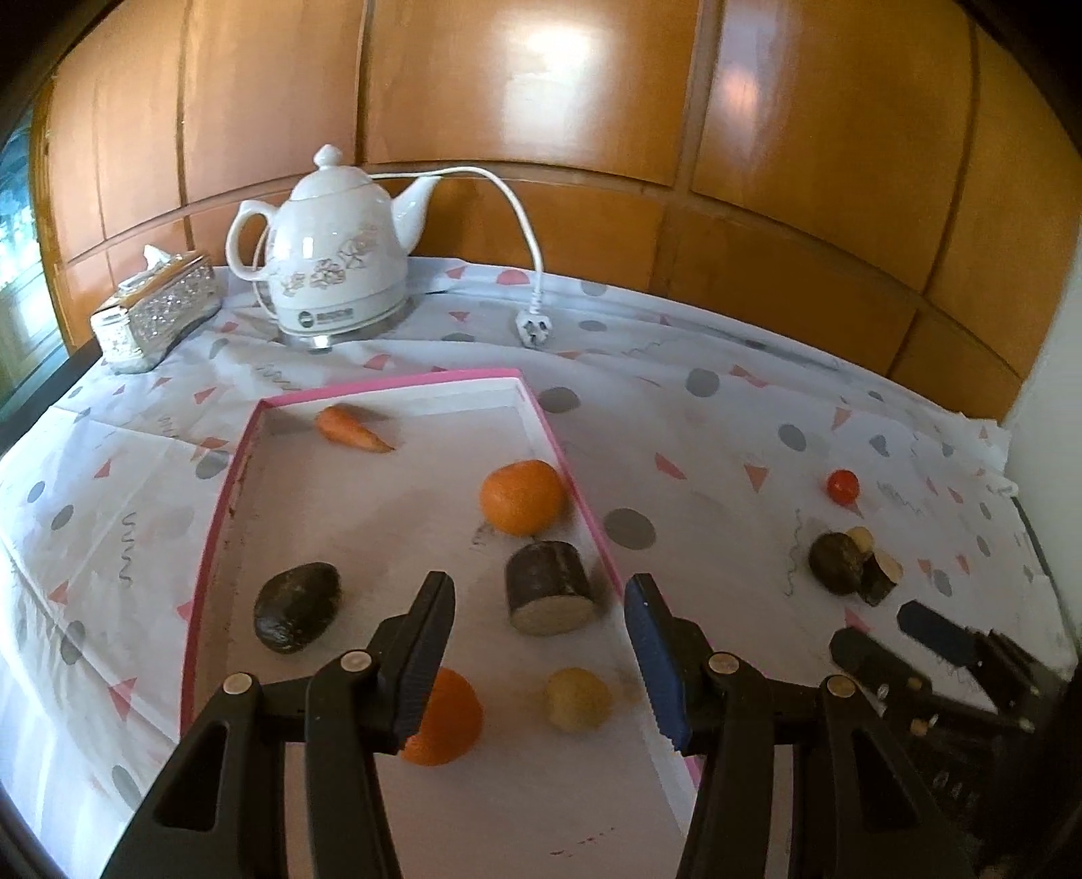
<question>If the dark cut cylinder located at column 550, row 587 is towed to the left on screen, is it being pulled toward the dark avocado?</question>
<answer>Yes</answer>
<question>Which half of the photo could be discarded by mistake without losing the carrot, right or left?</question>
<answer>Right</answer>
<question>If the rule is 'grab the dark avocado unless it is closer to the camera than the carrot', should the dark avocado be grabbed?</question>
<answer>No</answer>
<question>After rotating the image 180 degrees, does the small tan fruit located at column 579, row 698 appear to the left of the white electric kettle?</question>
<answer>Yes</answer>
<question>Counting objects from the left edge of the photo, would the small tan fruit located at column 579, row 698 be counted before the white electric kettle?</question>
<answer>No</answer>
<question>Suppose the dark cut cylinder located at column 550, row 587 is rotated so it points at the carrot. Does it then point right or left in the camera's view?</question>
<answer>Left</answer>
